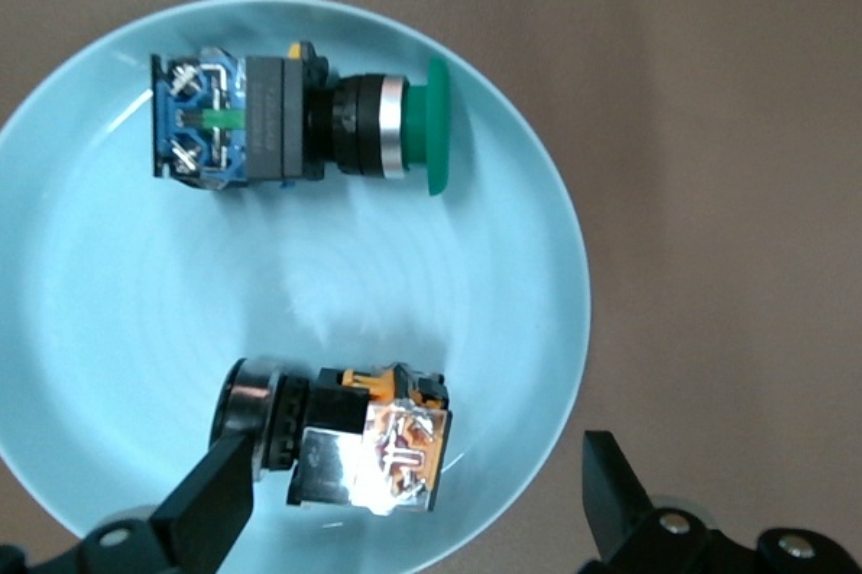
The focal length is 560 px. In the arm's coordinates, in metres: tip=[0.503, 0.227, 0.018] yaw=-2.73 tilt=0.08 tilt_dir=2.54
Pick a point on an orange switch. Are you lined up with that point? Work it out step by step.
Orange switch: at (342, 437)
Where the gripper would land: (420, 445)
Offset right in the picture ≈ -0.022 m
Offset up in the picture ≈ 0.004 m
Picture right, in the arm's axes = (cos(yaw), sin(yaw)) = (cos(-2.73), sin(-2.73)) = (-0.916, -0.400)
Picture up, in the arm's axes = (-sin(yaw), cos(yaw)) = (0.400, -0.916)
Move = offset right × picture right + offset up × picture up = -0.022 × (-0.916, -0.400) + 0.004 × (0.400, -0.916) = (0.022, 0.005) m
Goal = tip + move = (0.503, 0.227) + (0.022, 0.005) = (0.525, 0.232) m
Distance to move = √(0.022² + 0.005²) = 0.023 m
Lined up (within 0.02 m)? 0.023 ≥ 0.02, so no
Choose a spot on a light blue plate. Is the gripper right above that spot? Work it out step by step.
Light blue plate: at (119, 314)
Where the gripper would land: (420, 445)
Offset right in the picture ≈ -0.096 m
Offset up in the picture ≈ 0.034 m
Picture right, in the arm's axes = (cos(yaw), sin(yaw)) = (cos(-2.73), sin(-2.73)) = (-0.916, -0.400)
Picture up, in the arm's axes = (-sin(yaw), cos(yaw)) = (0.400, -0.916)
Move = offset right × picture right + offset up × picture up = -0.096 × (-0.916, -0.400) + 0.034 × (0.400, -0.916) = (0.102, 0.007) m
Goal = tip + move = (0.503, 0.227) + (0.102, 0.007) = (0.605, 0.234) m
Distance to move = √(0.102² + 0.007²) = 0.102 m
Lined up (within 0.02 m)? 0.102 ≥ 0.02, so no
